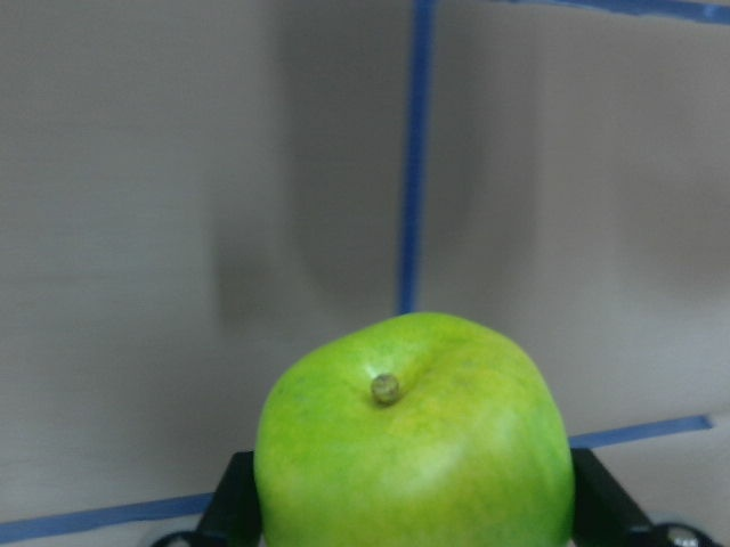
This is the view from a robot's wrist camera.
Prompt: What's the z-distance of the point at (71, 345) from the camera?
Response: 23.3 centimetres

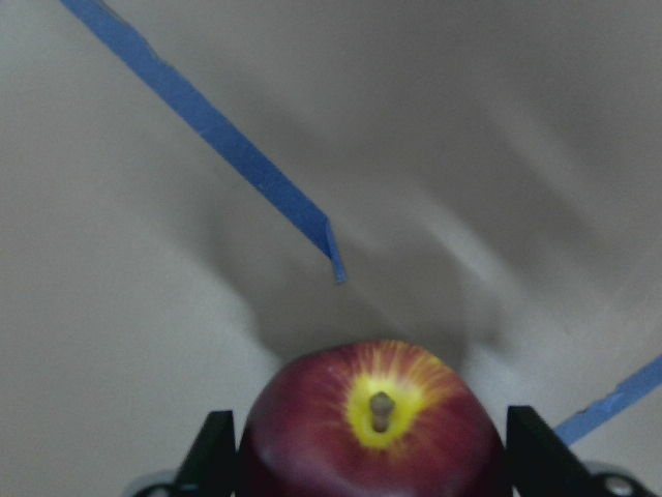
Prompt: What's the z-distance of the point at (510, 322) from the camera?
Response: 16.1 centimetres

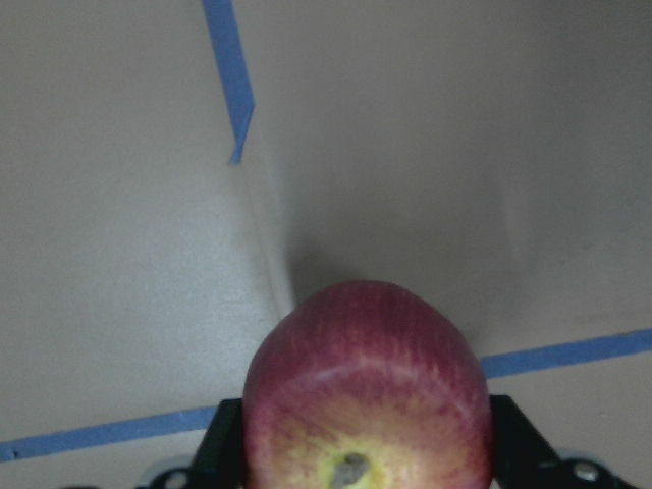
Prompt: What's the z-distance of the point at (149, 382) from the camera?
Response: 19.8 centimetres

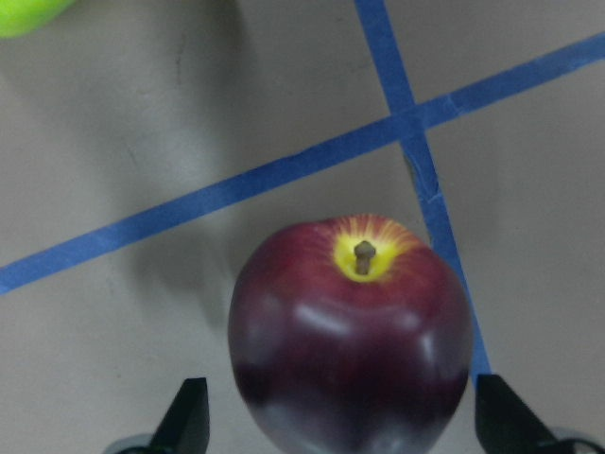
Prompt: What's the z-distance of the point at (209, 330) from the camera?
Response: 18.1 centimetres

